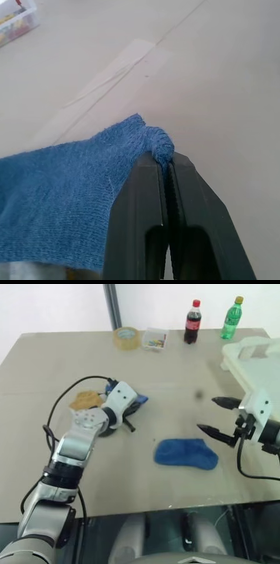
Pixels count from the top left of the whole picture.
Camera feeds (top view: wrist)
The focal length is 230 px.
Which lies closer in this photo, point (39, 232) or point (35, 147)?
point (39, 232)

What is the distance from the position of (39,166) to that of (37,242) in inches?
2.27

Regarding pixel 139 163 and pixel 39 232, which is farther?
pixel 39 232

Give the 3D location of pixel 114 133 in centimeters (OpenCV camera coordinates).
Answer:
(-1.6, -0.4, 14.4)

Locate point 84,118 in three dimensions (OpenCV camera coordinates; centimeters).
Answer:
(-5.2, -2.0, 21.5)

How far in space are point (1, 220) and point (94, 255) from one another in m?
0.07

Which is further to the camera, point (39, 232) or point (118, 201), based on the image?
point (39, 232)

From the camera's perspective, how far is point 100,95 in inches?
8.95

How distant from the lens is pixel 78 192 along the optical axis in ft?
0.40

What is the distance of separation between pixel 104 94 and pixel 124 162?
0.13m

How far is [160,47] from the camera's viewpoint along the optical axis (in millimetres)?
244

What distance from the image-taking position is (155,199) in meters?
0.06

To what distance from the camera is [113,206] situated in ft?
0.21

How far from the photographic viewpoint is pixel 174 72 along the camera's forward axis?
0.709 ft

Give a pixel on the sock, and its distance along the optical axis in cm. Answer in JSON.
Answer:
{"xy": [56, 198], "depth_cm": 12.9}

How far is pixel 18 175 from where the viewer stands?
162mm

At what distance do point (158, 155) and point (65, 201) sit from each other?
6.8 cm

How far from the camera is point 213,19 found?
247 millimetres
